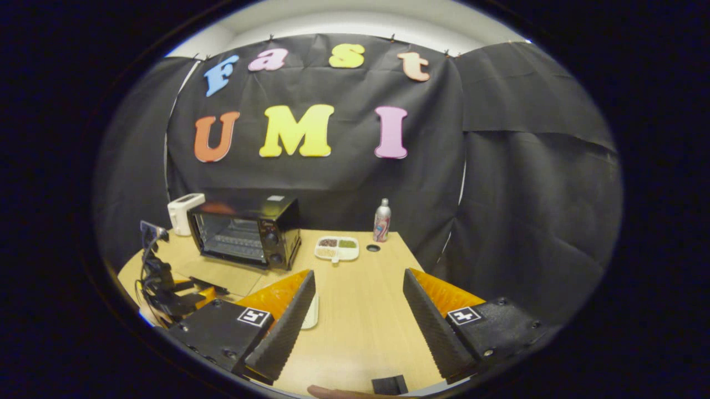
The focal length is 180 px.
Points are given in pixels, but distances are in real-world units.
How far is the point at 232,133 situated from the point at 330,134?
529 mm

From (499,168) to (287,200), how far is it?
903mm

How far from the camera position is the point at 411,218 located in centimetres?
88.6

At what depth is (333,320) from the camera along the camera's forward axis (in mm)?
317

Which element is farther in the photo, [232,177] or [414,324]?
[232,177]

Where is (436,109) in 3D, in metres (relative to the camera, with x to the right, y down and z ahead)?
(0.424, -0.563, 0.753)

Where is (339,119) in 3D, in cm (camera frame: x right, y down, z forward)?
(-8.1, -44.3, 74.6)

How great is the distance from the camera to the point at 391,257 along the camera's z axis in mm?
614

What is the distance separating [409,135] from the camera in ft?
2.557

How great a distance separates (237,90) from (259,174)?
1.992 ft

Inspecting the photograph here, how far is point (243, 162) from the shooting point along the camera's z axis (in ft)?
2.404

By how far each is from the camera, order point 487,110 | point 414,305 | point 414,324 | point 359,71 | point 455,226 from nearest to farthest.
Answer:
point 414,305 → point 414,324 → point 487,110 → point 359,71 → point 455,226

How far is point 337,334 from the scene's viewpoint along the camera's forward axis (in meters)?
0.274

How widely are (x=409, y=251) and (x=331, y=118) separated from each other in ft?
2.444

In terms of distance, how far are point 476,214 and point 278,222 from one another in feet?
2.833

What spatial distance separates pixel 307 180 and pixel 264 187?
8.70 inches

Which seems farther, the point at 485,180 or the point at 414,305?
the point at 485,180

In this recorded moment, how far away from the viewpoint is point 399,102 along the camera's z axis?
0.738 metres

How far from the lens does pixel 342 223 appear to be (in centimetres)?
86.6

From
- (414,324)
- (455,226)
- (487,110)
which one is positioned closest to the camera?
(414,324)

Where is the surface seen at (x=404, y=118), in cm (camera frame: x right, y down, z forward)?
(23.3, -47.0, 76.0)

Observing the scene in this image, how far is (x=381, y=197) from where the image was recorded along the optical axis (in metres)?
0.849

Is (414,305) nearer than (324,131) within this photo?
Yes
